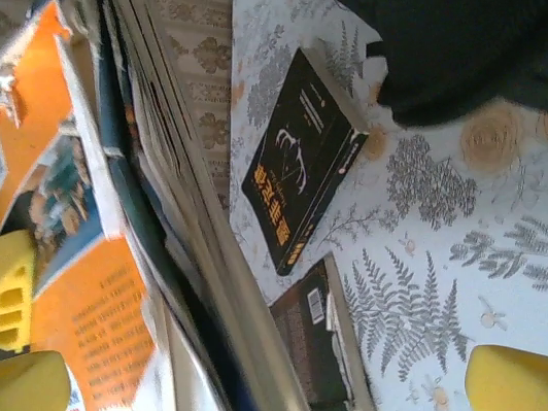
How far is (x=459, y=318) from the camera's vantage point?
0.248 m

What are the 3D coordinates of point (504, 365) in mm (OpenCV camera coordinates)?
(46, 32, 81)

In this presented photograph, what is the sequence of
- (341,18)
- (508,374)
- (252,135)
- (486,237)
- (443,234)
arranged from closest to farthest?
(508,374) → (486,237) → (443,234) → (341,18) → (252,135)

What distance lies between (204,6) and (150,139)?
2.333 feet

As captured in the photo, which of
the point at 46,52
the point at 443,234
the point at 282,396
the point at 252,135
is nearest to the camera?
the point at 282,396

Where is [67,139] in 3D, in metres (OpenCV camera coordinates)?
(-0.087, -0.028, 0.166)

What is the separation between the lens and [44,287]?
186 millimetres

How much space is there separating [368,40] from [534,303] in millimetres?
235

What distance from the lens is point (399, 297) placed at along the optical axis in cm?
29.9

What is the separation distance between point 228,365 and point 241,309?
0.017 m

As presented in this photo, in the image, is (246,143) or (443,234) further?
(246,143)

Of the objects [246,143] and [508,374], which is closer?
[508,374]

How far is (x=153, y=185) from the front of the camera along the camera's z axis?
0.435ft

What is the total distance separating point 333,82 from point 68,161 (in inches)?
10.63

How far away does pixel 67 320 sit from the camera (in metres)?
0.173

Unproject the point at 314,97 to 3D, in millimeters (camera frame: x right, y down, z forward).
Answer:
(39, -103, 389)

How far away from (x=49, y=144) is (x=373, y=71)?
0.830 feet

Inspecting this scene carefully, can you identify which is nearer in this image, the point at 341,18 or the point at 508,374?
the point at 508,374

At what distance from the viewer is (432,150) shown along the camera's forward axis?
0.272m

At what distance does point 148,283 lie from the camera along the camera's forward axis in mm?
124

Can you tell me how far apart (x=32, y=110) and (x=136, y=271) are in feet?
0.334

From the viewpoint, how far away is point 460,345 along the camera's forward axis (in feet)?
0.810

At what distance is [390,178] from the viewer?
311mm
